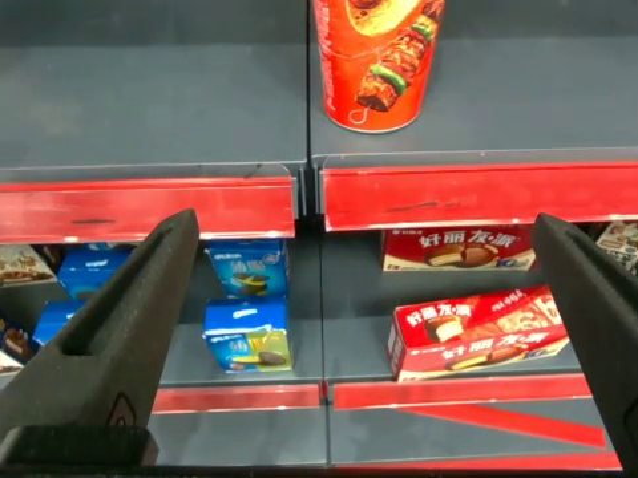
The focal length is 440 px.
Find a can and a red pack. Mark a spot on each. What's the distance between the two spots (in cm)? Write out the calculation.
Can: at (379, 33), depth: about 23.8 cm
Red pack: at (455, 336), depth: about 51.9 cm
Offset across the image: about 26.0 cm
Depth offset = 51.9 - 23.8 = 28.1 cm
Total distance = sqrt(offset across the image^2 + depth offset^2) = sqrt(26.0^2 + 28.1^2) = 38.3 cm
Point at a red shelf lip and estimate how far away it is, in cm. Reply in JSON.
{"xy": [390, 197], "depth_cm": 29.0}
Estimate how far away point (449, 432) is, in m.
0.771
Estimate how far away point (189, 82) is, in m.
0.323
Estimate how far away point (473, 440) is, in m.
0.770
